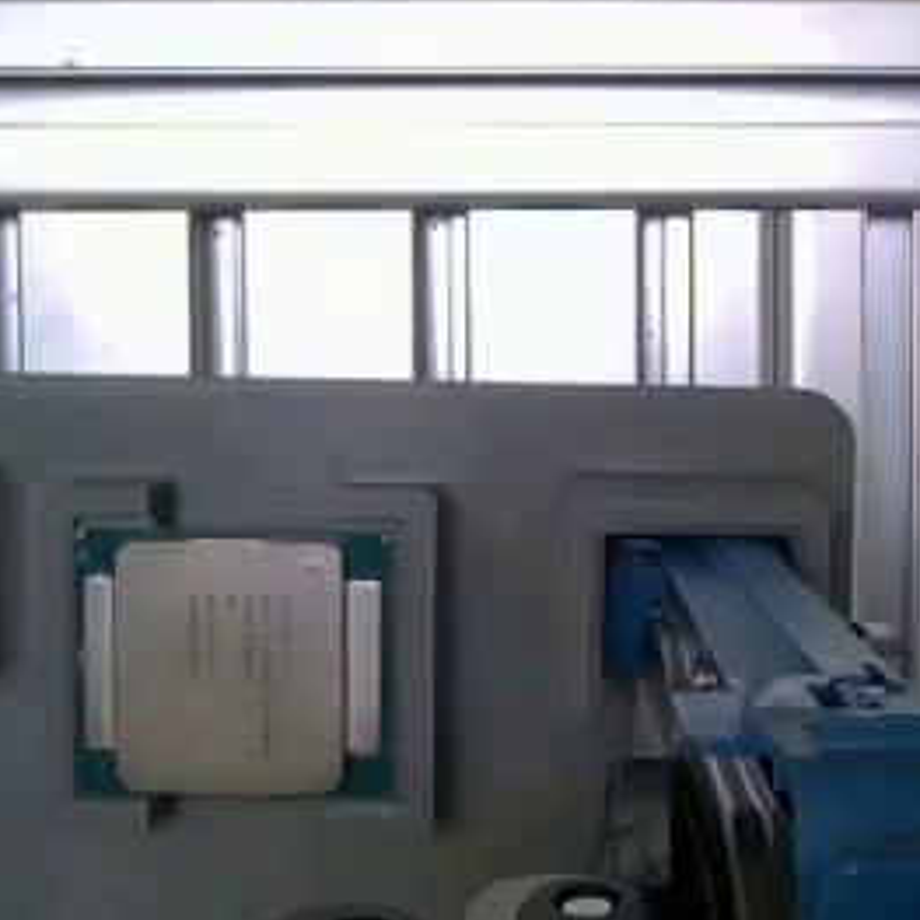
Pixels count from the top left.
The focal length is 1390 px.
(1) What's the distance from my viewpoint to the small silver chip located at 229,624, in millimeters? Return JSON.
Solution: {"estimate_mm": 222}
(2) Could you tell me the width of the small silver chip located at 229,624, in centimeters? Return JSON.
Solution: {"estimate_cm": 3.7}
